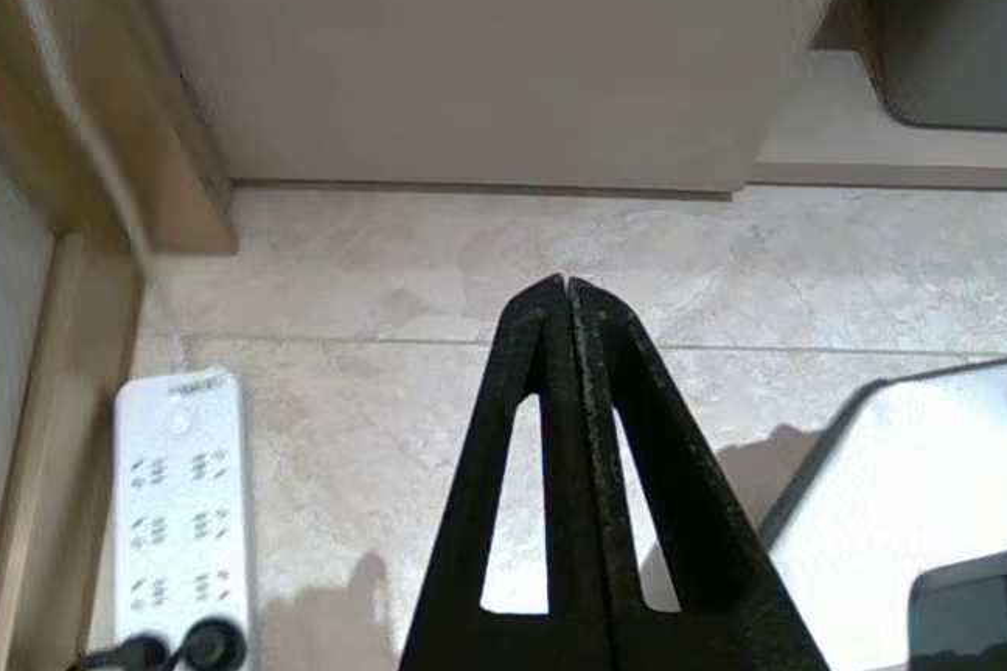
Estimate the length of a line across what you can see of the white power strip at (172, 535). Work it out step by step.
Real size ≈ 9.7 cm
Edges: (114, 539), (247, 531)
Size in the image = sqrt((247 - 114)^2 + (539 - 531)^2) = 133 px
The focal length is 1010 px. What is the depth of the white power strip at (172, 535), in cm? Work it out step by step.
Depth = focal length * real size / size in the image = 1010 * 9.7 / 133 = 73.7 cm
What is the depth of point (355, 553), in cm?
74.8
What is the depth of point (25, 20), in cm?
55.3
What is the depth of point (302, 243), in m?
0.832
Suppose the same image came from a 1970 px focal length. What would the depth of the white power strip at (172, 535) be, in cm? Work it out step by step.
Depth = focal length * real size / size in the image = 1970 * 9.7 / 133 = 143.7 cm
